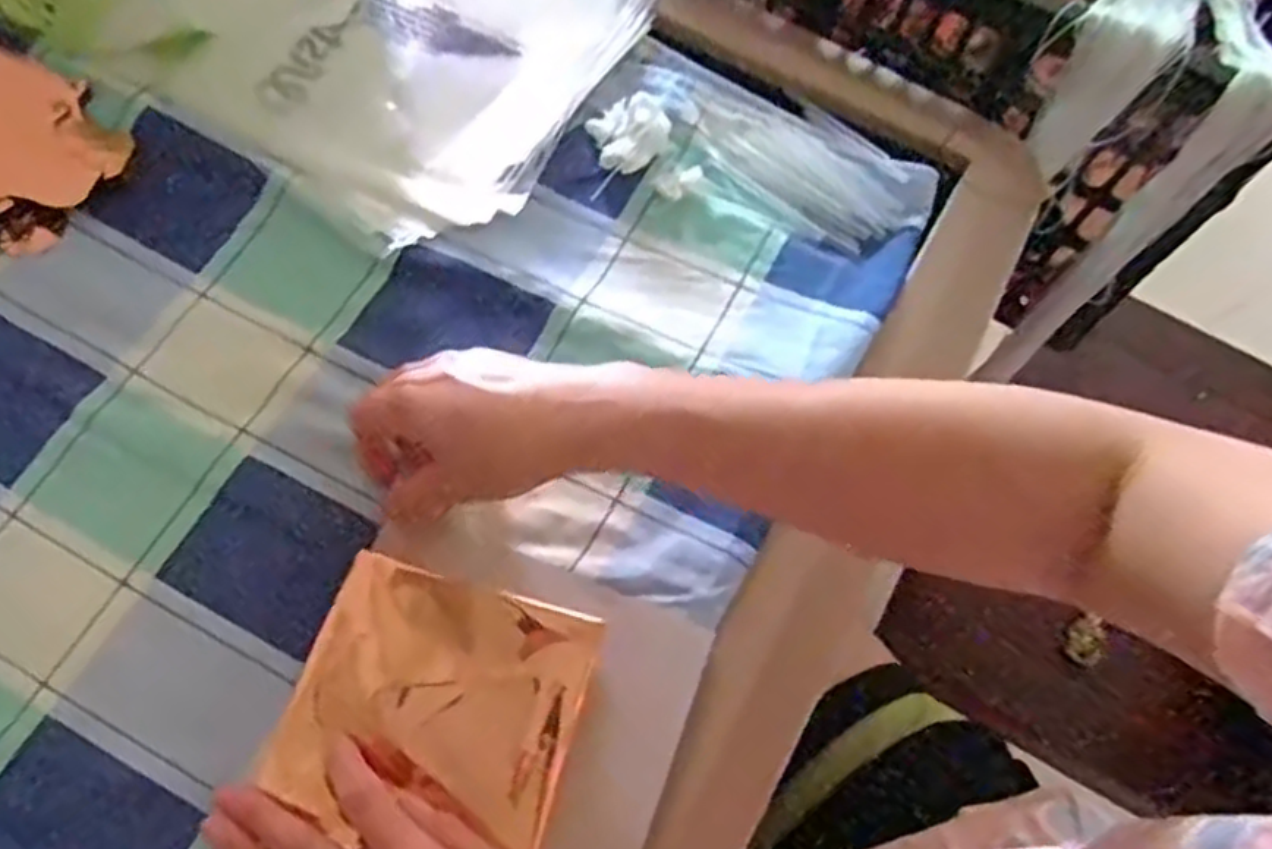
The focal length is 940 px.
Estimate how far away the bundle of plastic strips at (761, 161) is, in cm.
53.4
